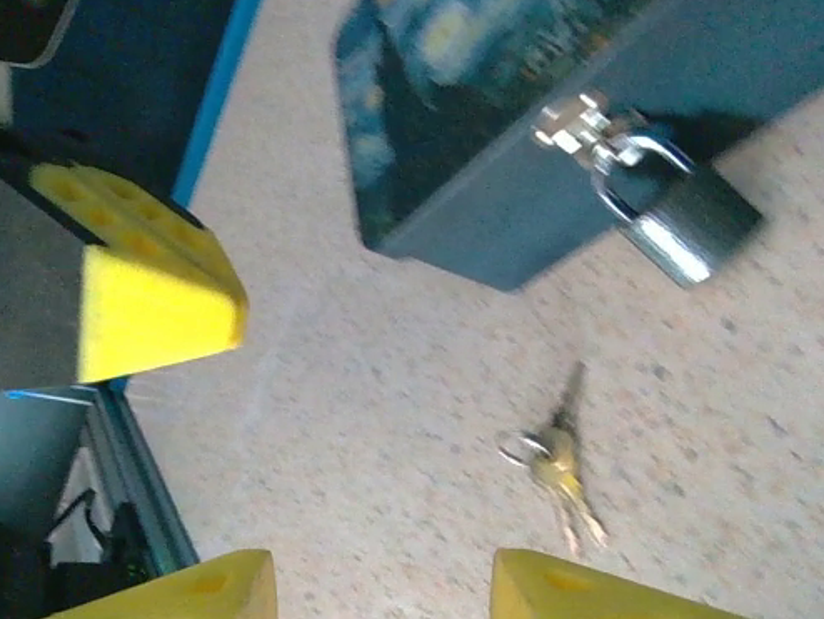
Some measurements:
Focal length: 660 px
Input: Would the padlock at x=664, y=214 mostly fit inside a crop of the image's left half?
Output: no
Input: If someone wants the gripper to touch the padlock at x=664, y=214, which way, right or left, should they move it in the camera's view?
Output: right
